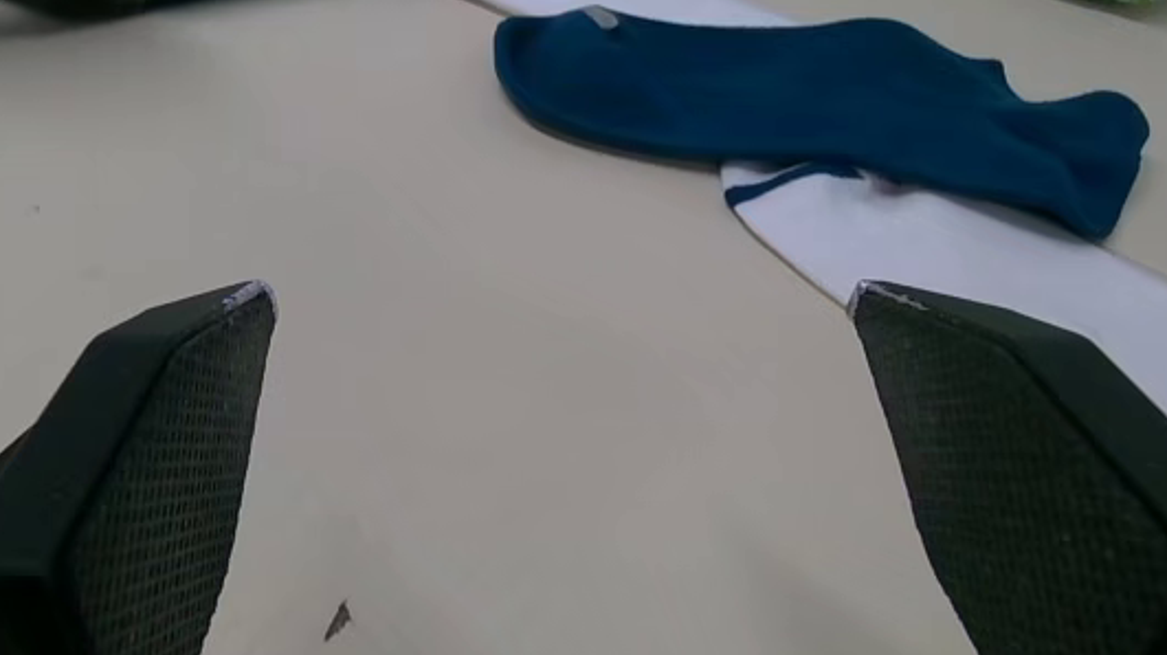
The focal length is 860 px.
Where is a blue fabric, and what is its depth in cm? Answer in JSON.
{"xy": [864, 93], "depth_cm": 27.9}
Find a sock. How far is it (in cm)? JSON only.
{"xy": [840, 229], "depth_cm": 23.8}
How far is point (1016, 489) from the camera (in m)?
0.07
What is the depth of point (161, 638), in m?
0.07
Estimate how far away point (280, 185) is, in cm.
24.2
